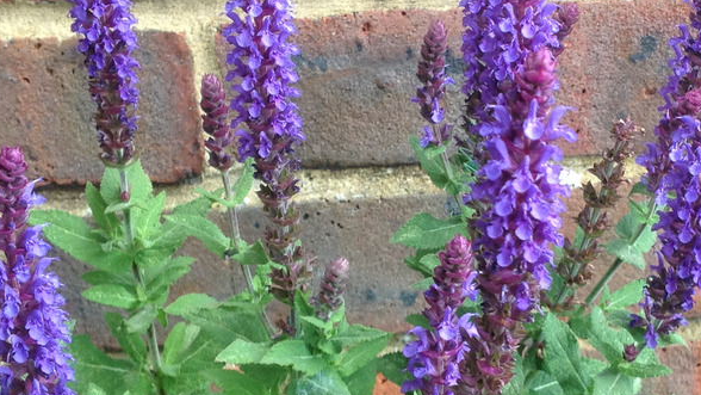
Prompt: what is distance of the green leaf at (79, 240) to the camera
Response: Approximately 43.2 cm.

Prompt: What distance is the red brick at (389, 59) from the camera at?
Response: Its depth is about 49.4 cm.

